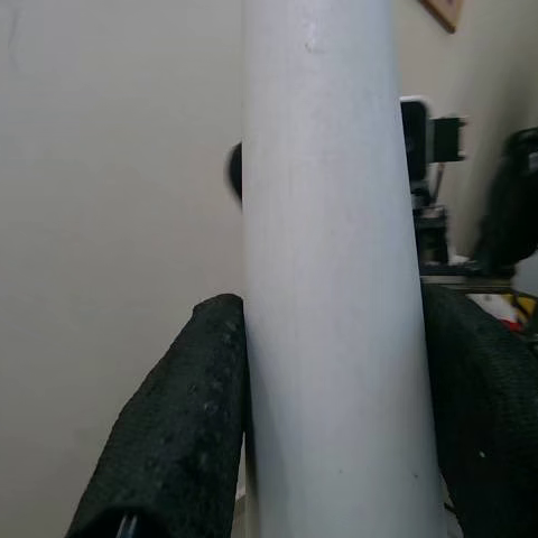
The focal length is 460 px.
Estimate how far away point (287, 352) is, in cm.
8.0
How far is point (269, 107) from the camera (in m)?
0.088
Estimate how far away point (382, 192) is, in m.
0.086
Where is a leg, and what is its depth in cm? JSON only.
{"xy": [328, 281], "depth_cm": 8.1}
